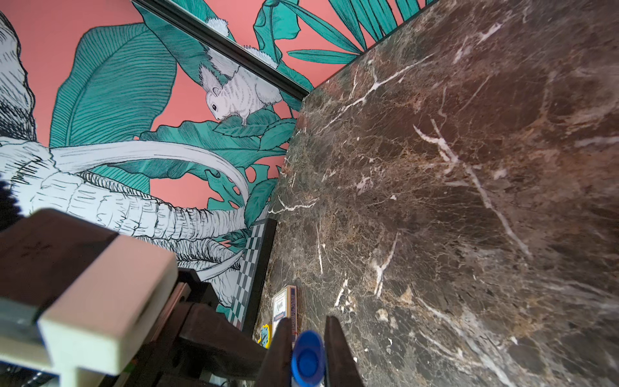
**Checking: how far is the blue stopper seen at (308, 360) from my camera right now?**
8.0 centimeters

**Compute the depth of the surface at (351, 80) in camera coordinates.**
43.1 centimeters

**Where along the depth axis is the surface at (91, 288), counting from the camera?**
6.0 centimeters

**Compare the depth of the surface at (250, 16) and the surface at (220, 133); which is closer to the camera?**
the surface at (250, 16)

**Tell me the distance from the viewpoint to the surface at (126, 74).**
51.8 centimeters

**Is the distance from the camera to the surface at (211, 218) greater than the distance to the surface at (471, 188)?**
yes

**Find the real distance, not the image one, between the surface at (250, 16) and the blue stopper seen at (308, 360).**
60.4 centimeters

